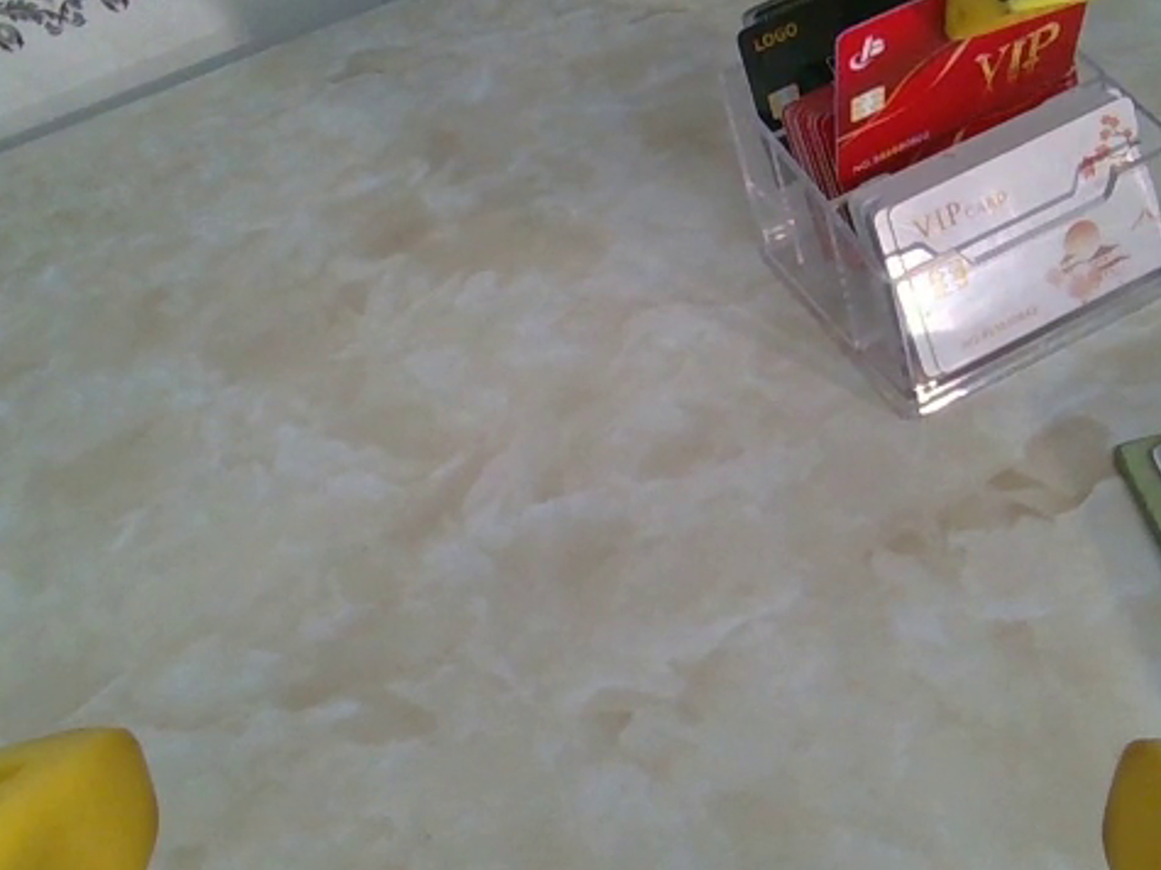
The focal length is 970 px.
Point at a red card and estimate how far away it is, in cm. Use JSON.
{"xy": [915, 89], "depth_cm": 27.4}
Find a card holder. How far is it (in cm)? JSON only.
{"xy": [959, 267], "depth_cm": 29.1}
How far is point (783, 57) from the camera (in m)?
0.30
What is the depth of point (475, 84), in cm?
46.5
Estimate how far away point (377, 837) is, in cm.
25.2
